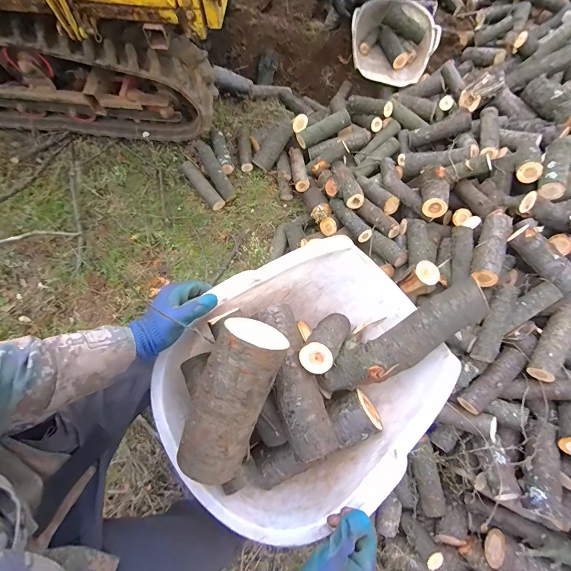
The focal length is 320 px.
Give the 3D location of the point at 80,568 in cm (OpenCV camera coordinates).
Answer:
(-28.6, 39.5, 45.1)

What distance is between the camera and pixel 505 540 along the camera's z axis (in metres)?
0.930

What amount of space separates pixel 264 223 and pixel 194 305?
100.4 cm

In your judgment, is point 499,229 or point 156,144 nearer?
point 499,229

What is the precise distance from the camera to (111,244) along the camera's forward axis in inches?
51.14

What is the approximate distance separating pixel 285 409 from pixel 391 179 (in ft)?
3.441

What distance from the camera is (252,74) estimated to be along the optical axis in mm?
1808

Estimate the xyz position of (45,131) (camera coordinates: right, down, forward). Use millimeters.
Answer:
(-1012, -651, 1363)

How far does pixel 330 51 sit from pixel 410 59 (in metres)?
0.416

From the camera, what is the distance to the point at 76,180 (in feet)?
4.397

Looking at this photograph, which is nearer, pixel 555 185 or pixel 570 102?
pixel 555 185

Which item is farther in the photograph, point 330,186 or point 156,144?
point 156,144

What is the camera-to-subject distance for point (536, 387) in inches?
35.75

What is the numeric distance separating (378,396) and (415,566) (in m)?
0.869

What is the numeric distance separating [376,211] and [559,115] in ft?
2.635

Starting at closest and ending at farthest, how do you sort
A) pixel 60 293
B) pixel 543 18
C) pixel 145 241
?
pixel 60 293, pixel 145 241, pixel 543 18

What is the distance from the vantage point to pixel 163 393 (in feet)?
1.777

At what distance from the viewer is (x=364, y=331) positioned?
0.562m

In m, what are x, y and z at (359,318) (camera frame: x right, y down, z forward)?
(0.130, 0.059, 0.569)

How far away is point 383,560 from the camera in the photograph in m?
1.053

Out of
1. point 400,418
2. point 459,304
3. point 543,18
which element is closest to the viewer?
point 459,304

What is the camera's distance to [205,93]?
47.76 inches

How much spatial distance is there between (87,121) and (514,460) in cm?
195.0
